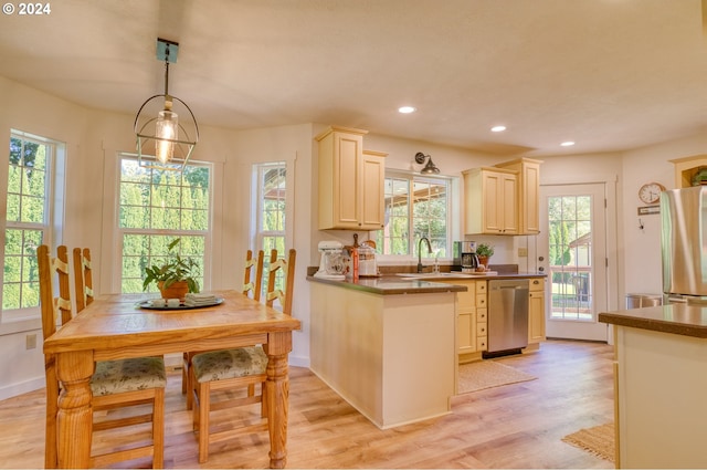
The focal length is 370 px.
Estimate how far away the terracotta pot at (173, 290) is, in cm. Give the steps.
Opposite edges: (159, 289), (188, 288)
True size ≈ 18.6 cm
Size in the image = sqrt((188 - 159)^2 + (289 - 288)^2) = 29 px
Distance from the camera = focal length * true size / size in the image = 370 * 18.6 / 29 = 237.3 cm
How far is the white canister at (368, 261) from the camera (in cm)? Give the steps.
Opposite edges: (366, 243), (367, 276)
True size ≈ 30.7 cm
Size in the image = sqrt((367 - 366)^2 + (276 - 243)^2) = 33 px
Distance from the camera = focal length * true size / size in the image = 370 * 30.7 / 33 = 344.2 cm
